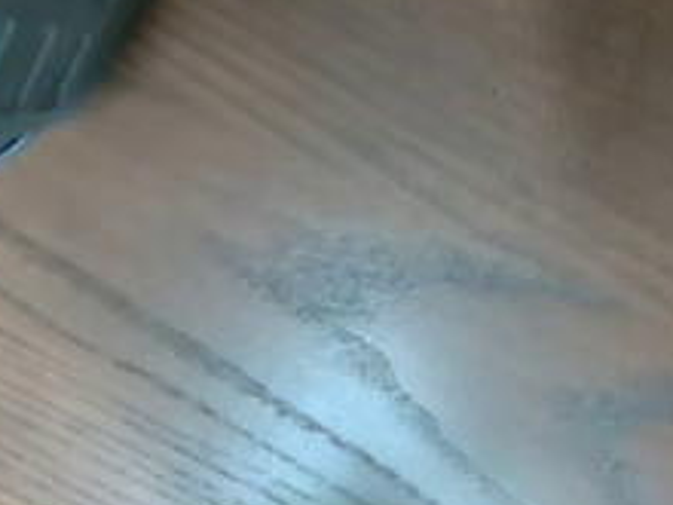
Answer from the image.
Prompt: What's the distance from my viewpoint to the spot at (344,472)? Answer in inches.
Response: 12.5

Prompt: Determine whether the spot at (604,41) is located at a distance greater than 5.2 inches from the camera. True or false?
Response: true

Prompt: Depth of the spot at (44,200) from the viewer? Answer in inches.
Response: 13.0

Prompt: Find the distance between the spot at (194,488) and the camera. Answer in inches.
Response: 13.0

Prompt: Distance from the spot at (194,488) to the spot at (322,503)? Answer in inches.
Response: 1.7

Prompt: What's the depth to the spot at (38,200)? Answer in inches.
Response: 13.0

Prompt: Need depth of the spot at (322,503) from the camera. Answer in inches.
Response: 12.6

